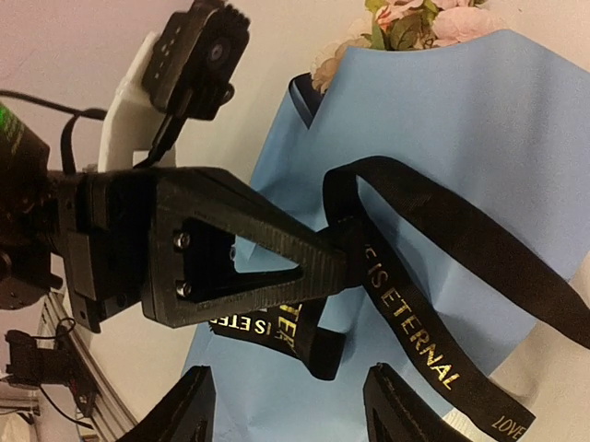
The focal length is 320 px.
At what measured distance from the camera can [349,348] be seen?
176 mm

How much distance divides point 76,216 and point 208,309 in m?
0.063

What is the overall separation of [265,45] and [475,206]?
37.6cm

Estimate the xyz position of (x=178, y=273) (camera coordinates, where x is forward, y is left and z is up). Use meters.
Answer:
(0.119, 0.043, -0.020)

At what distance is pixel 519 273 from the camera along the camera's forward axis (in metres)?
0.124

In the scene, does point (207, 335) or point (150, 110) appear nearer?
point (150, 110)

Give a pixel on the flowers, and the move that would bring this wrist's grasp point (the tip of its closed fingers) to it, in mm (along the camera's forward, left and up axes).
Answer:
(415, 23), offset (122, -104, 217)

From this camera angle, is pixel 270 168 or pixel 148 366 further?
pixel 148 366

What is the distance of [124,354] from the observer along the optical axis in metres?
0.373

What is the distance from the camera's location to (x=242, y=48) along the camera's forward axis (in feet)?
0.440

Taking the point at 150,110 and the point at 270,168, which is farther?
the point at 270,168

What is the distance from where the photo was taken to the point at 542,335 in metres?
0.158

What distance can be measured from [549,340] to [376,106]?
20.1 cm

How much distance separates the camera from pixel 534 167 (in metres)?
0.126

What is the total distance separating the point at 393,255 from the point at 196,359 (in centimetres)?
21.4

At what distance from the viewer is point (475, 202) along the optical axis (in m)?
0.144

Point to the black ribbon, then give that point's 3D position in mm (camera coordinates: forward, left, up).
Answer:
[433,230], at (142, -70, -4)

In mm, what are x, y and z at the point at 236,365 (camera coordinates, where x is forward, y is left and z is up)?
(221, 39, -108)

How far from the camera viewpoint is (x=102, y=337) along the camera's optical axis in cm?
41.6
